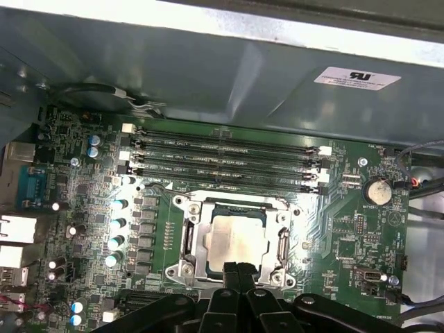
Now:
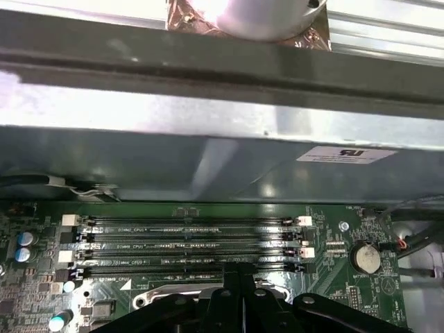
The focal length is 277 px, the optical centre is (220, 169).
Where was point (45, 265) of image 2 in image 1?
[108, 163]
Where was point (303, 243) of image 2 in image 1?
[321, 170]
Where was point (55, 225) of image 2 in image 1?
[116, 133]
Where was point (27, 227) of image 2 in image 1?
[95, 132]
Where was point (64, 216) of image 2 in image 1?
[123, 124]
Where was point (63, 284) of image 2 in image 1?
[121, 178]
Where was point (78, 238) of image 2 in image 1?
[133, 143]
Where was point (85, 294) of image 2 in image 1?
[137, 189]
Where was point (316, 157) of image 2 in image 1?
[330, 79]
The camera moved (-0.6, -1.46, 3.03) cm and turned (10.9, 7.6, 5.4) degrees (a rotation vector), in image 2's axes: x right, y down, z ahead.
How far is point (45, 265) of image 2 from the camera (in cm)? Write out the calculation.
Match in image 1: (108, 163)
Lens distortion: small
Without the rotation = (108, 163) rotated by (-10.9, -7.6, -5.4) degrees = (62, 231)
Parallax in y = 231 - 265 = -34 px
Pixels from centre = 231 - 169 = 62 px
Depth = (focal length · move down - pixels from centre · move ahead) / parallax = (277 · (-1.46) - 62 · 3.03) / (-34) = (-404.42 - 187.86) / (-34) = -592.28 / (-34) = 17.4 cm
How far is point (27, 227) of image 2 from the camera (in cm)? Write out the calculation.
Match in image 1: (95, 132)
Lens distortion: small
Without the rotation = (95, 132) rotated by (-10.9, -7.6, -5.4) degrees = (48, 199)
Parallax in y = 199 - 227 = -28 px
Pixels from centre = 199 - 169 = 30 px
Depth = (focal length · move down - pixels from centre · move ahead) / parallax = (277 · (-1.46) - 30 · 3.03) / (-28) = (-404.42 - 90.9) / (-28) = -495.32 / (-28) = 17.7 cm
